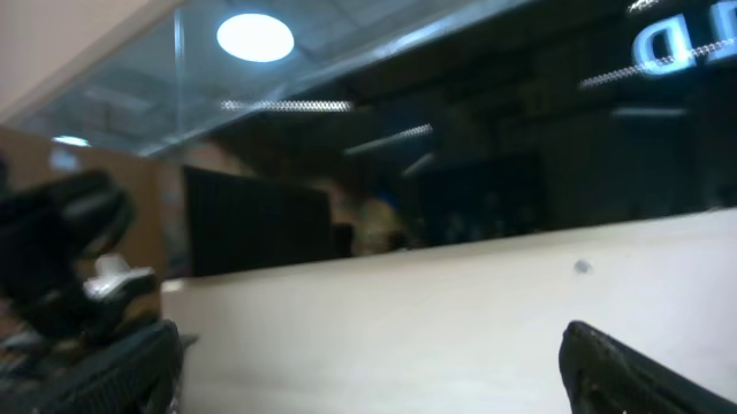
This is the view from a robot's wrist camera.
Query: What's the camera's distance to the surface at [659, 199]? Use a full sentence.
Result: From the viewpoint of this photo, the surface at [659, 199] is 0.685 m away.
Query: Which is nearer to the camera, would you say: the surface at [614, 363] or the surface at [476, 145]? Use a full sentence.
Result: In this photo, of the surface at [614, 363] and the surface at [476, 145], the one closer to the camera is the surface at [614, 363].
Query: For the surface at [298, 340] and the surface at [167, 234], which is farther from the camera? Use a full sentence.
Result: Depth comparison of the surface at [298, 340] and the surface at [167, 234]: the farther is the surface at [167, 234].
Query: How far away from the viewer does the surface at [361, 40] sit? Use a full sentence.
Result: The distance from the camera to the surface at [361, 40] is 0.913 m.
